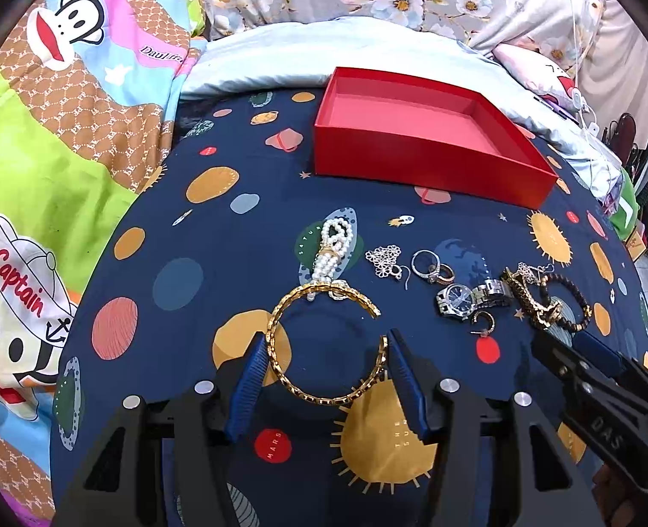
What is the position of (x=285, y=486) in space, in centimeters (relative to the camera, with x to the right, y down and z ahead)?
(-1.9, 11.1, 9.5)

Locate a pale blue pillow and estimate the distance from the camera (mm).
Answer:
[282,54], 414 mm

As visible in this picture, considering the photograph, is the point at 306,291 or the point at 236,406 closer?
the point at 236,406

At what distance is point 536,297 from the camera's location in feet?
0.515

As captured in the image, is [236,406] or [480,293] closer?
[236,406]

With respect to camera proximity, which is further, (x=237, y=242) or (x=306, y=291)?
(x=237, y=242)

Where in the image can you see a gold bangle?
(282, 344)

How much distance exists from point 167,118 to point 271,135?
199 millimetres

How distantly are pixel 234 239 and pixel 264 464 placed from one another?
14.7 centimetres

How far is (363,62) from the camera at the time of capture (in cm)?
38.3

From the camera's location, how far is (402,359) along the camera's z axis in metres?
0.091

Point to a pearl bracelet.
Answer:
(331, 254)

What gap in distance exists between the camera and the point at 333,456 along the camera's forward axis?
0.106 metres

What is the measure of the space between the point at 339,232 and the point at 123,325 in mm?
169

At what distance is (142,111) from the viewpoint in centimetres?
27.7

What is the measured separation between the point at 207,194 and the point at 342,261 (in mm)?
137

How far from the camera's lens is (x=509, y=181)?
0.191 m

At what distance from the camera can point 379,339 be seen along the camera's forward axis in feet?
0.470

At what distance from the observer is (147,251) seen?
6.91 inches

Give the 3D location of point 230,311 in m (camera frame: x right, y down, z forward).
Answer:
(-0.057, 0.029, 0.151)

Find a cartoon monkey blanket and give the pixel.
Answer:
[69,130]
